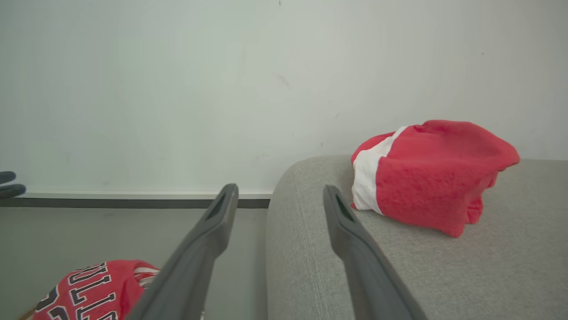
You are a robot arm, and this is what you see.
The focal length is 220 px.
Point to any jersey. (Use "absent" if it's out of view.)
(92, 288)
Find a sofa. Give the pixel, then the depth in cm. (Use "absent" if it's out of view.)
(444, 262), 21 centimeters
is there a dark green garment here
No.
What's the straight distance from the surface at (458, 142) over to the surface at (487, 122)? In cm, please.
About 64 centimeters apart.
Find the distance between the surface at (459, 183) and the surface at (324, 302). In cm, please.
roughly 17 centimeters
